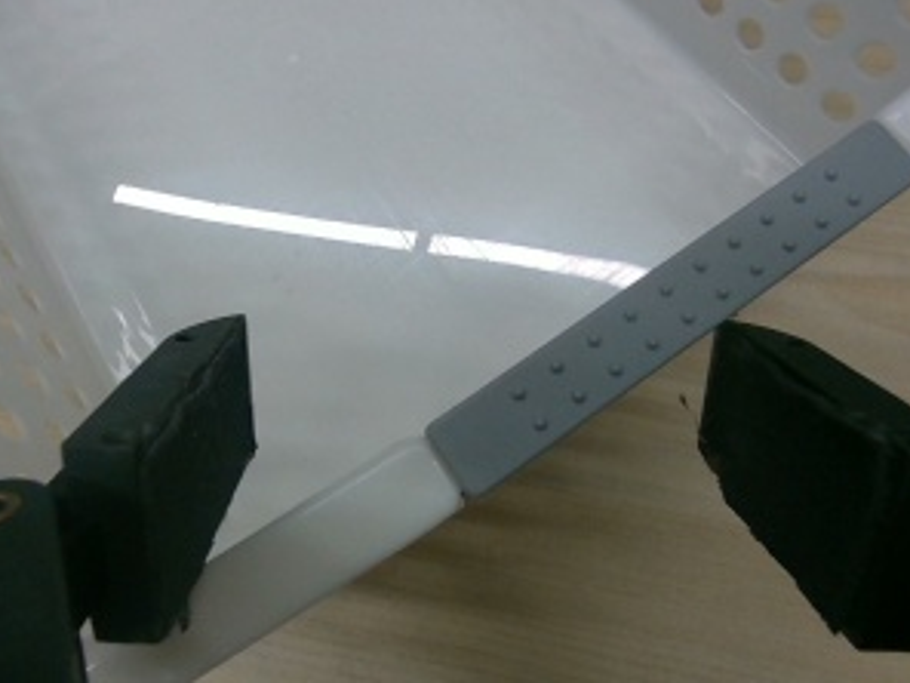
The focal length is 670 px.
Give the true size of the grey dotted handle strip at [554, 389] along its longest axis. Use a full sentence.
The overall length of the grey dotted handle strip at [554, 389] works out to 3.4 in.
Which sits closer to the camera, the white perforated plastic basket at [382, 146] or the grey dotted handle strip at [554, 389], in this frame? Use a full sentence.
Measured from the camera, the closer of the white perforated plastic basket at [382, 146] and the grey dotted handle strip at [554, 389] is the grey dotted handle strip.
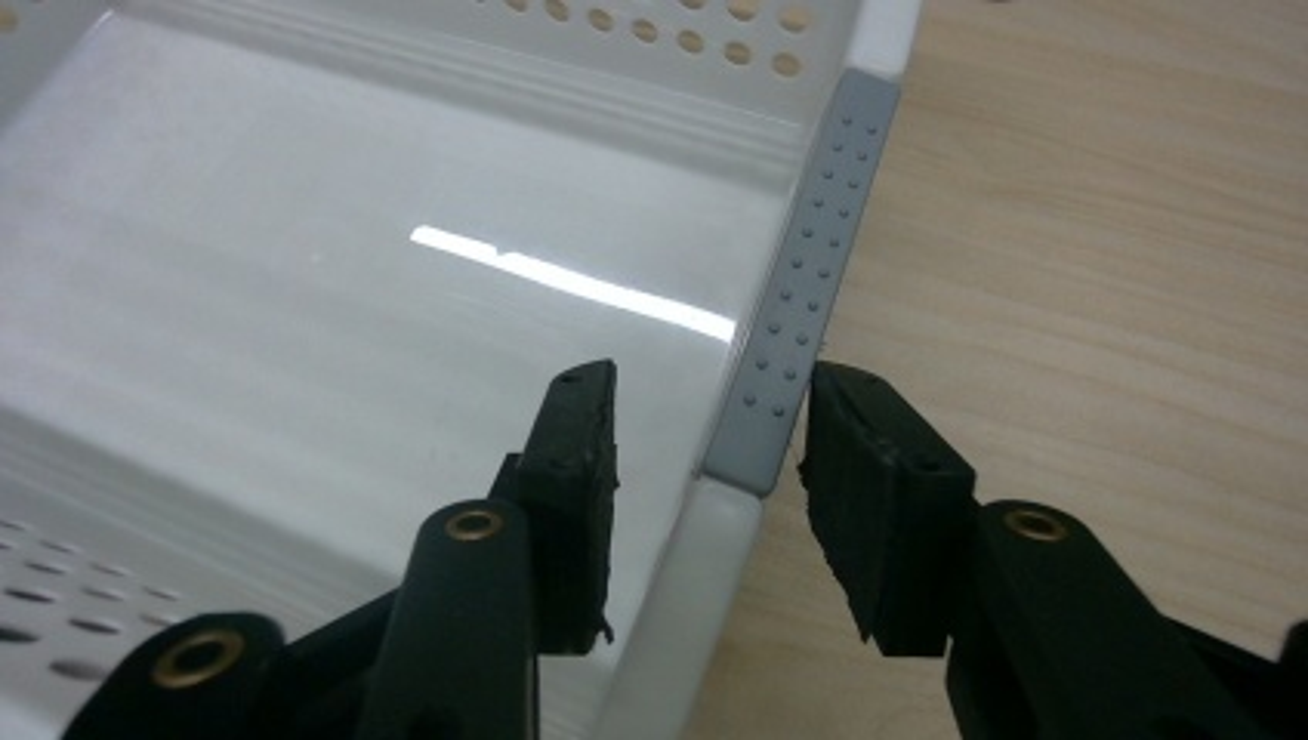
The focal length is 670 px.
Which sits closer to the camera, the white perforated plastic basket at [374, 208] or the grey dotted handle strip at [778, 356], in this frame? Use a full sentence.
Measured from the camera, the closer of the white perforated plastic basket at [374, 208] and the grey dotted handle strip at [778, 356] is the grey dotted handle strip.
